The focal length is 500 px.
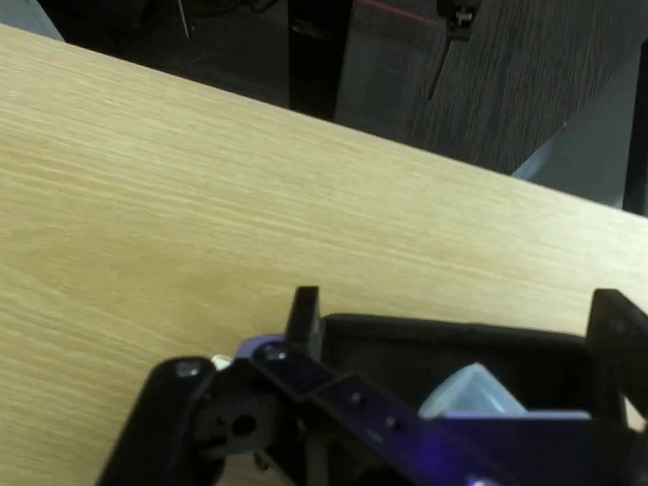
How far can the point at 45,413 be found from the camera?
0.292 m

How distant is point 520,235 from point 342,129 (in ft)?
0.478

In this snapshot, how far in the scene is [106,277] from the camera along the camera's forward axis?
12.33 inches

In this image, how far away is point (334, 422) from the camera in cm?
8.7

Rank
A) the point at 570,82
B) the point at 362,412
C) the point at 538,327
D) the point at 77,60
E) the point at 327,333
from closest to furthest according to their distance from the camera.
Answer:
the point at 362,412, the point at 327,333, the point at 538,327, the point at 77,60, the point at 570,82

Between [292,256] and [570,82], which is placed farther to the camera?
[570,82]

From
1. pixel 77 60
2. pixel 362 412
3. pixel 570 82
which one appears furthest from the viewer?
pixel 570 82

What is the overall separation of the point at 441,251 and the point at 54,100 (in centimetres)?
27.4

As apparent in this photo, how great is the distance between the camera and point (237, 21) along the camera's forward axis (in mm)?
1214

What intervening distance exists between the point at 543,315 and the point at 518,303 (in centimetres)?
1.9

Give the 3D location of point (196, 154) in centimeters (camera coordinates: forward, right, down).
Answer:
(33.8, -8.4, -5.9)

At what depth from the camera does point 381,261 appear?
32.6 centimetres

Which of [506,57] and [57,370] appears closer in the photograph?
[57,370]

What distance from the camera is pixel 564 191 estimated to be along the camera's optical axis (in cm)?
71.8

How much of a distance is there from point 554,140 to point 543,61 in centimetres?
54.8

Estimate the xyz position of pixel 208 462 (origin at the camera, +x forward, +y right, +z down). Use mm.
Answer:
(113, -26, 49)

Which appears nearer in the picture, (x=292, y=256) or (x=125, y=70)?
(x=292, y=256)

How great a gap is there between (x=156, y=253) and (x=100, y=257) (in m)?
0.032

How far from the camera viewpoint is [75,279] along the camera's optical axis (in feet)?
1.024

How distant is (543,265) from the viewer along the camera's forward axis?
332 mm

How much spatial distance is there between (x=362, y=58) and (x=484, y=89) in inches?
12.50

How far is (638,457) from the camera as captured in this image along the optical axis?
71 millimetres

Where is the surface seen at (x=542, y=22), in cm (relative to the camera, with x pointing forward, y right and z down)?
(127.5, 58.0, -58.6)
